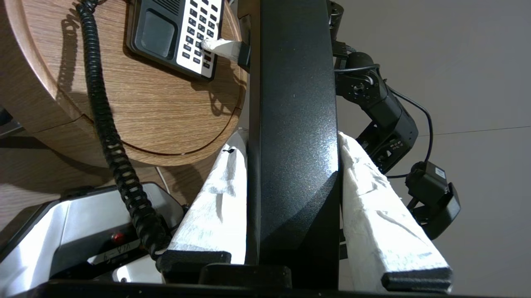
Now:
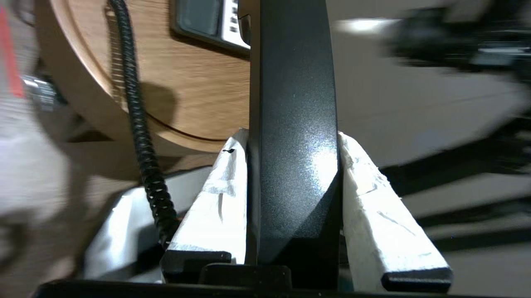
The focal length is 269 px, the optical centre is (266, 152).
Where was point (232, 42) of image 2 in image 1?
[183, 66]
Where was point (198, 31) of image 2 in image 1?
[153, 53]
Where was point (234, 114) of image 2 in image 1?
[179, 131]
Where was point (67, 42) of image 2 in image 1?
[15, 43]
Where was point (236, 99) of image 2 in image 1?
[183, 118]
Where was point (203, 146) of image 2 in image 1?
[146, 159]
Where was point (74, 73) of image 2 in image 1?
[16, 73]
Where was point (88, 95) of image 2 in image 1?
[28, 97]
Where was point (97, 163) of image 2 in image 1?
[13, 172]
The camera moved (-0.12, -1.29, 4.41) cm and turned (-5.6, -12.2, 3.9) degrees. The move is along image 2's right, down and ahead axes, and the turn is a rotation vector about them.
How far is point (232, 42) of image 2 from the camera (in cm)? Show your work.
Match in image 1: (183, 66)
Lens distortion: small
With the camera's turn undone = (183, 66) rotated by (5.6, 12.2, -3.9) degrees = (235, 44)
Disparity in x = 235 − 232 = 3 px, too small to triangulate
Depth by eye ≈ 40.0 cm
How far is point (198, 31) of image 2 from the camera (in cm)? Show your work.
Match in image 1: (153, 53)
Lens distortion: small
With the camera's turn undone = (153, 53) rotated by (5.6, 12.2, -3.9) degrees = (206, 36)
Disparity in x = 206 − 198 = 8 px, too small to triangulate
Depth by eye ≈ 36.5 cm
